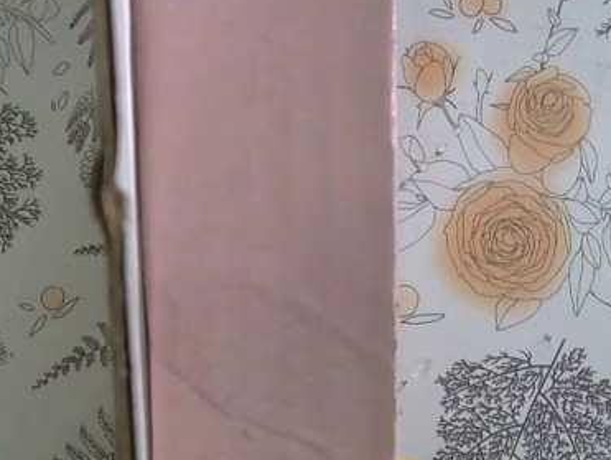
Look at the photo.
(1) If I'm looking through this camera, how far away is the spot at <373, 192>?
a: 6 cm b: 13 cm
Solution: a
(2) Distance of the spot at <473, 60> from the lens?
a: 21 cm b: 39 cm
Solution: a
(3) What's the camera depth reading for the spot at <450, 401>?
a: 20 cm b: 9 cm
Solution: a
(4) What distance is the spot at <65, 109> from the camera at?
a: 20 cm b: 39 cm c: 10 cm d: 5 cm
Solution: a
